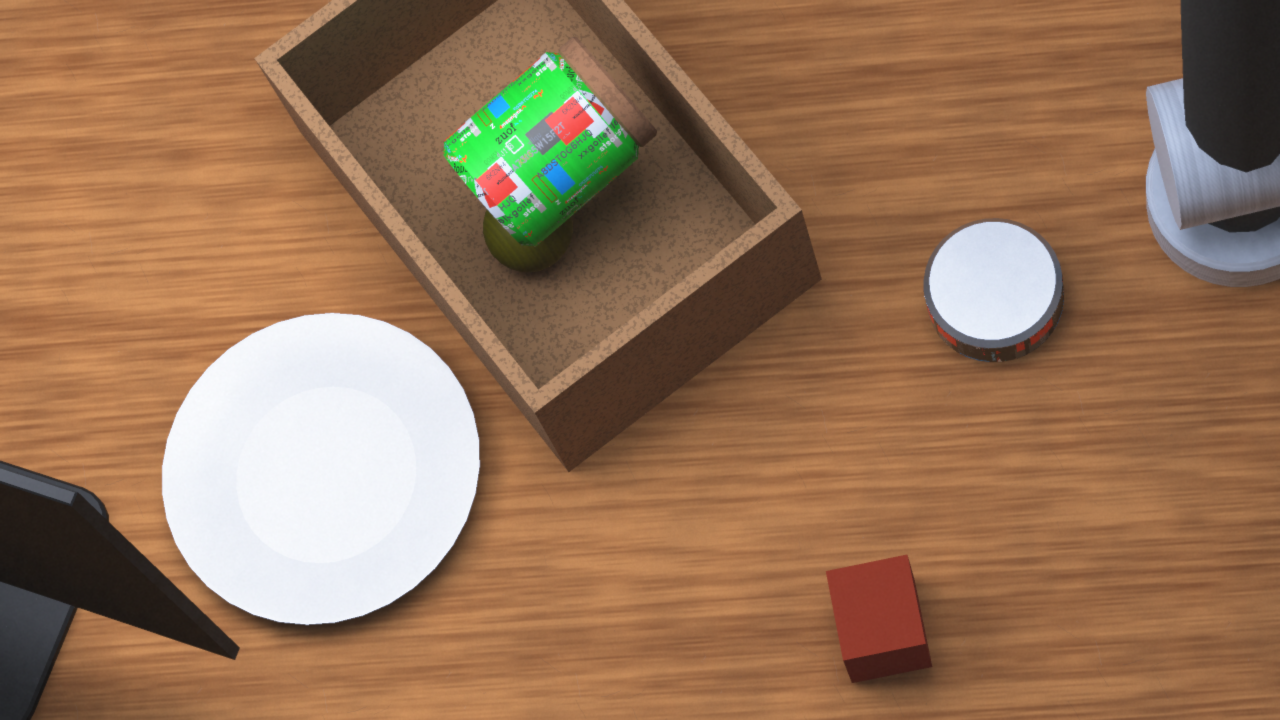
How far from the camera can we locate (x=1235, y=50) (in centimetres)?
188.3

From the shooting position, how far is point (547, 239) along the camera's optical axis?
2.17 m

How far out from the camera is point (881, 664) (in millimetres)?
2067

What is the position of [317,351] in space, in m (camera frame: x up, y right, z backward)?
(0.005, -0.205, -2.206)

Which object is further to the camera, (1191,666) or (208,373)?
(208,373)

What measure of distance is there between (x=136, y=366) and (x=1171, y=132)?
680mm

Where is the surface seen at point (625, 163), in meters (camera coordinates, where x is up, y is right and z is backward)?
(0.119, -0.009, -2.110)

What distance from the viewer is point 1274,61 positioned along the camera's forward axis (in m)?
1.90

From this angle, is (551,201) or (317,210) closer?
(551,201)

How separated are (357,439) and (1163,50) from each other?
56.5cm

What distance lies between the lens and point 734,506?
2.14m

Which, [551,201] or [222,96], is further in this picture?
[222,96]

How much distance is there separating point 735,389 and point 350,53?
32.6 cm

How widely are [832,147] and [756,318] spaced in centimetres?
12.9

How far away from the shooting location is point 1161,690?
2.07m

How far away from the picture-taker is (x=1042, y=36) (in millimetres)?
2215

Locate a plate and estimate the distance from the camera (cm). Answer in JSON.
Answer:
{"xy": [320, 468], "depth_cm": 218.9}

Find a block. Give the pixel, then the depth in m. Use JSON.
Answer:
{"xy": [878, 619], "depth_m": 2.049}

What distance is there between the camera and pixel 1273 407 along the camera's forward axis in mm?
2113
